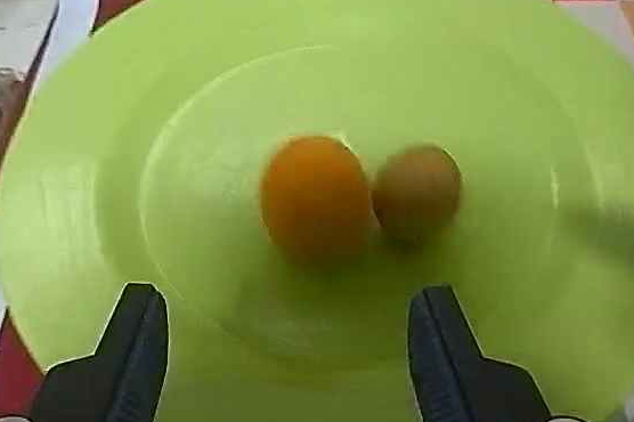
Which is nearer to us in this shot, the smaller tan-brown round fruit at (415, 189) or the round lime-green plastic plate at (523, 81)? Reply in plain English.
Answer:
The nearer to the camera, of the smaller tan-brown round fruit at (415, 189) and the round lime-green plastic plate at (523, 81), is the smaller tan-brown round fruit.
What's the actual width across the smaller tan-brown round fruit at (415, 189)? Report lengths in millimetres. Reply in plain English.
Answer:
The breadth of the smaller tan-brown round fruit at (415, 189) is about 27 mm.
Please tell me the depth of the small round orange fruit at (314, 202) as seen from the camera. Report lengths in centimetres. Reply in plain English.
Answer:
The range from the camera to the small round orange fruit at (314, 202) is 18.4 cm.
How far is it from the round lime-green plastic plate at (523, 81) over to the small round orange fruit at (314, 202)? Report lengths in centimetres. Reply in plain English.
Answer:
The distance of the round lime-green plastic plate at (523, 81) from the small round orange fruit at (314, 202) is about 10.4 cm.
